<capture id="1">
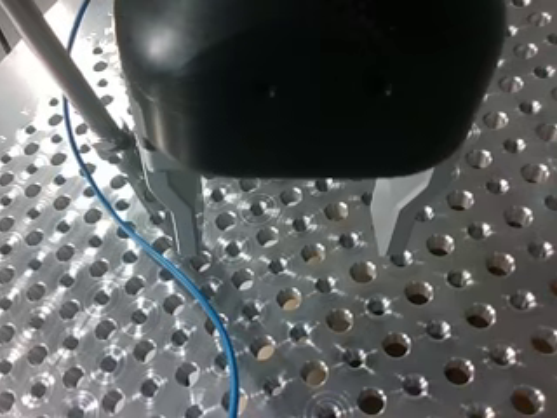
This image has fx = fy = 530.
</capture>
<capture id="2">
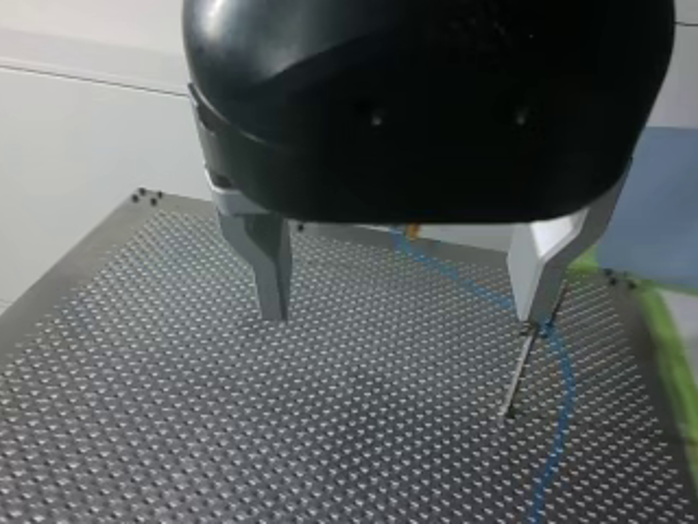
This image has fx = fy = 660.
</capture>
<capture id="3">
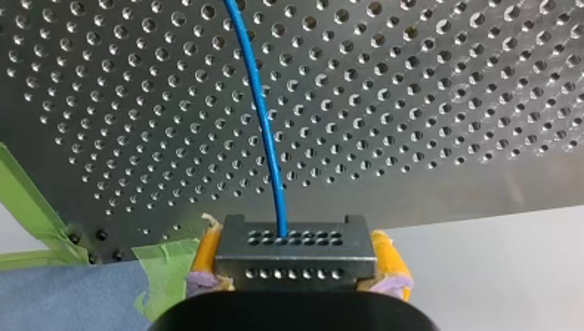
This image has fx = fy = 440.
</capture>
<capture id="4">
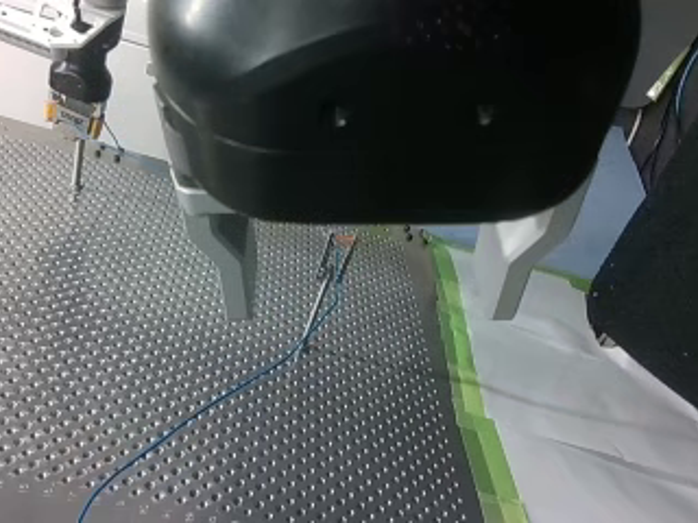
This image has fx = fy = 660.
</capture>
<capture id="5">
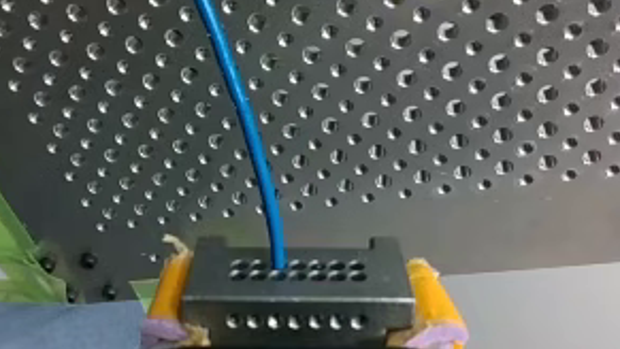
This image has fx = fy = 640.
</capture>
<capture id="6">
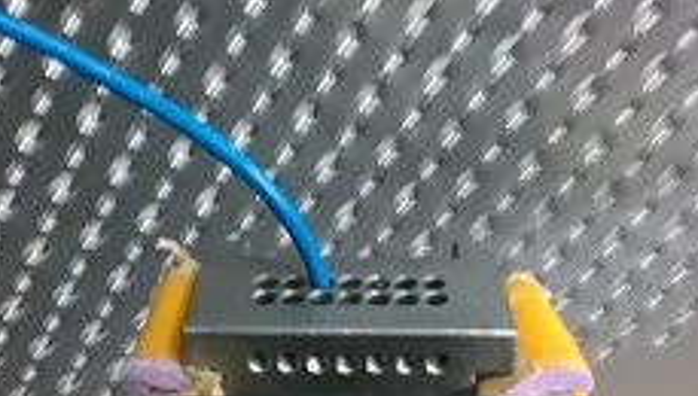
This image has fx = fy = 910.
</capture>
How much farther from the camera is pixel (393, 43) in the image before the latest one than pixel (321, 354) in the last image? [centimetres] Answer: 17.4 centimeters
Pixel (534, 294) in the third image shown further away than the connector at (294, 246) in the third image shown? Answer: Yep
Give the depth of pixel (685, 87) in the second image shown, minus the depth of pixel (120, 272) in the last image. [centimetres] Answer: 120.1 centimeters
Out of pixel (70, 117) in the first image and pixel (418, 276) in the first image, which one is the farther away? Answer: Pixel (70, 117) in the first image
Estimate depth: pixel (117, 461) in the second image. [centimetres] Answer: 60.5 centimeters
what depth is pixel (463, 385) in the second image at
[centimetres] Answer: 76.8 centimeters
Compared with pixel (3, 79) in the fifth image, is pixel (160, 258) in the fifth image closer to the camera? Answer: Nope
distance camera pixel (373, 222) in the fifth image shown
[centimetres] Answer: 35.7 centimeters
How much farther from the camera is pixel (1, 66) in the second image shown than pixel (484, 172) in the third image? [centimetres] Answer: 117.1 centimeters
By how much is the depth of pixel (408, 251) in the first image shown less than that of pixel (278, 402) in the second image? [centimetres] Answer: 51.1 centimeters
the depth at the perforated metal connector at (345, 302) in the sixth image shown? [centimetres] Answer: 11.9 centimeters
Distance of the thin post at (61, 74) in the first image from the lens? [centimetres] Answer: 21.2 centimeters
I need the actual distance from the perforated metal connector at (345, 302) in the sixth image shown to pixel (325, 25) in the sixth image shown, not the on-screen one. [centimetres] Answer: 14.8 centimeters
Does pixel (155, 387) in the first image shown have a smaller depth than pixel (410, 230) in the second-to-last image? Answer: Yep
